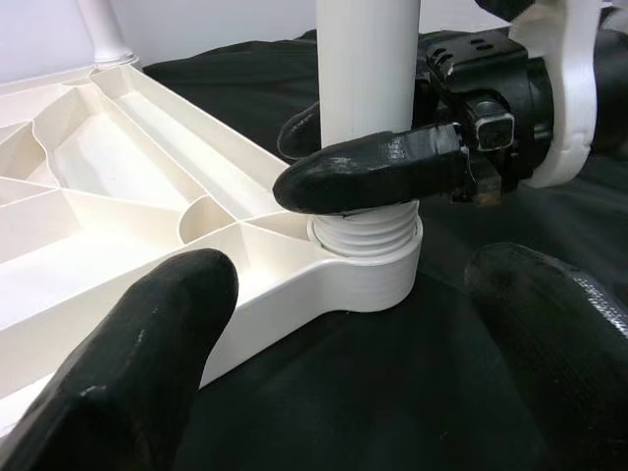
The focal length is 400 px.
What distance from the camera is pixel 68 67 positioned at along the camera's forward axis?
1.435ft

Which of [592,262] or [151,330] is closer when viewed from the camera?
[151,330]

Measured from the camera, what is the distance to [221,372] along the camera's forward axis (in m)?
0.156

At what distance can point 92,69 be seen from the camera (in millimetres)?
450

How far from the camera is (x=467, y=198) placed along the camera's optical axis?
133 millimetres

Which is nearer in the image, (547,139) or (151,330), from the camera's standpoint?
(151,330)

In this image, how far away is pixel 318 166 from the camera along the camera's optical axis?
0.129 metres

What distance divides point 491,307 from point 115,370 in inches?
2.88

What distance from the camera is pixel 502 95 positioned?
0.124 m

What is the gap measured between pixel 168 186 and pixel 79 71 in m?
0.281

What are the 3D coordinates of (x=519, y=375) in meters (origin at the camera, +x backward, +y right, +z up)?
(-0.078, 0.040, -0.027)

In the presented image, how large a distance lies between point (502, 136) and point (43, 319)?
0.167 metres

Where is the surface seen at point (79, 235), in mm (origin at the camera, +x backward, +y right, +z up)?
(-227, -135, -1)

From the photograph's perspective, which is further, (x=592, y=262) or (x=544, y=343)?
(x=592, y=262)

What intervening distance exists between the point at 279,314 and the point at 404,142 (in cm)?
8.1

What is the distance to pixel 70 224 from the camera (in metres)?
0.226

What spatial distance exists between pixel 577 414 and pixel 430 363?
9.5 centimetres

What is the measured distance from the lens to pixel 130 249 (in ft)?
0.711

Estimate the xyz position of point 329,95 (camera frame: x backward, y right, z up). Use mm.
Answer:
(-136, 4, 47)

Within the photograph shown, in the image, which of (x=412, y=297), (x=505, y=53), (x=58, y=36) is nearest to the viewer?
(x=505, y=53)

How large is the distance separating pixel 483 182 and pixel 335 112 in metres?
0.054

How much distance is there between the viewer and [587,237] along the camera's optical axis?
21.4 centimetres

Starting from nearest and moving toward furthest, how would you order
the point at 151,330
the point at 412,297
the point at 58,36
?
the point at 151,330, the point at 412,297, the point at 58,36
